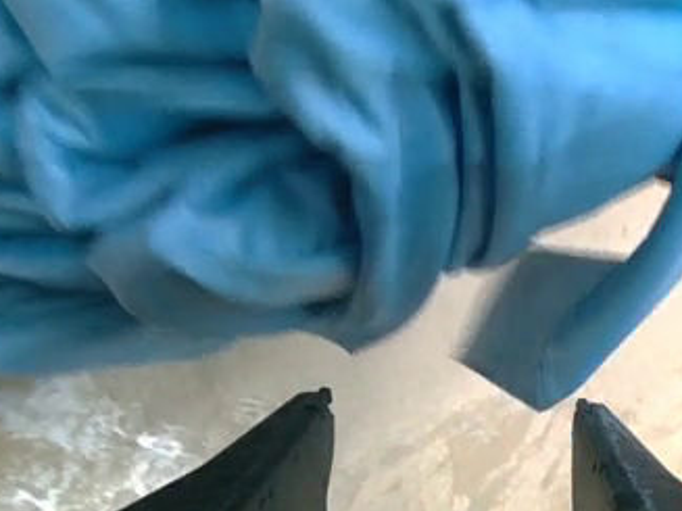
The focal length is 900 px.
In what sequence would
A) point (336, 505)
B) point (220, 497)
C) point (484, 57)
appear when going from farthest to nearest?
point (336, 505) → point (220, 497) → point (484, 57)

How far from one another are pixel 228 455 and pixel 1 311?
40 mm

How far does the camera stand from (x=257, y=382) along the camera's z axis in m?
0.226

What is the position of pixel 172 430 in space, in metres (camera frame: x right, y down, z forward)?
(-0.037, 0.040, 0.211)

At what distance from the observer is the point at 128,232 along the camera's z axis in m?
0.074

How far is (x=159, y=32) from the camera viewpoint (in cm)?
6.9

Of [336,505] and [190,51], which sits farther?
[336,505]

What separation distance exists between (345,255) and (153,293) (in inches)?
0.65

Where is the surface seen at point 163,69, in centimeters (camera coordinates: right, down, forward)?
(-1.3, -1.4, 7.2)

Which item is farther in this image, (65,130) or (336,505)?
(336,505)

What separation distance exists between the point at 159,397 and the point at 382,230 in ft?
0.472

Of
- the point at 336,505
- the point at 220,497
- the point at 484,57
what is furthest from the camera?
the point at 336,505

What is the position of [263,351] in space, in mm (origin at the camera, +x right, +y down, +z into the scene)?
(-18, 24, 227)

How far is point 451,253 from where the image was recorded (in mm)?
85

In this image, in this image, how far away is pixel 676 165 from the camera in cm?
9.1

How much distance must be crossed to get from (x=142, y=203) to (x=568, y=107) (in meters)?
0.035

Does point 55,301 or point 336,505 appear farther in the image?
point 336,505

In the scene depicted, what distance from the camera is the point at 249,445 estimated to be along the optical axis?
0.121m

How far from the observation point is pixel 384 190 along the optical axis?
0.241 ft

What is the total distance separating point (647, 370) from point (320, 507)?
22.7cm

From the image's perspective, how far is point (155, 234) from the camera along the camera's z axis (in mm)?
73

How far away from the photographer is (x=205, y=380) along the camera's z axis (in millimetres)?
216

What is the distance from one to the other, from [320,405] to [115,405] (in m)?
0.075
